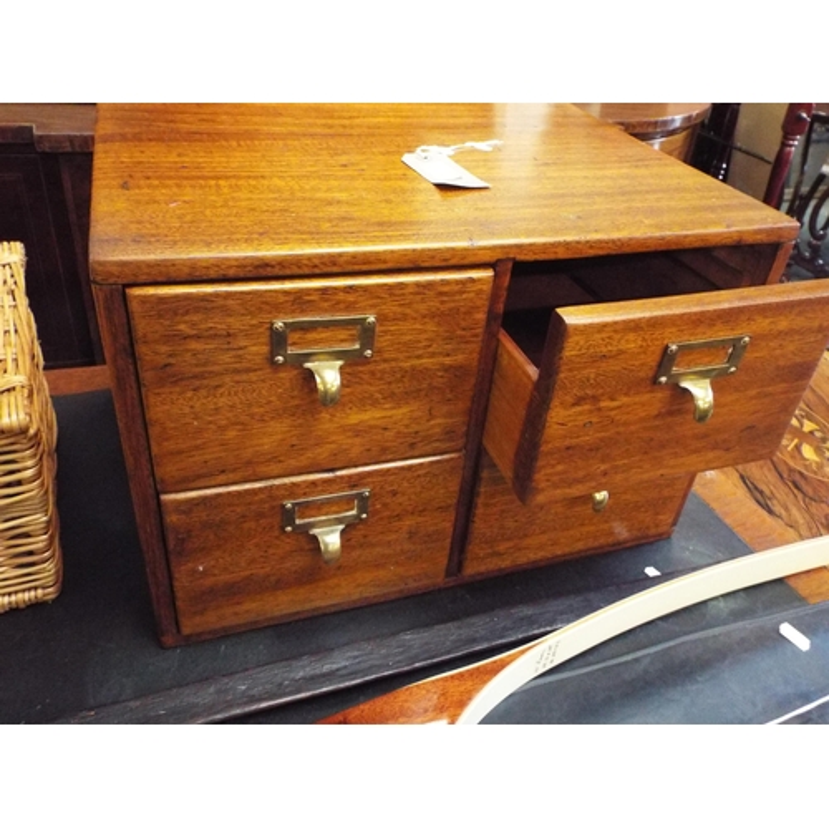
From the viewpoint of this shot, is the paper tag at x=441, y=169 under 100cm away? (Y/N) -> Y.
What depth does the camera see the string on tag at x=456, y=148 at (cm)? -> 83
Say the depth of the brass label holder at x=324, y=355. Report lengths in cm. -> 69
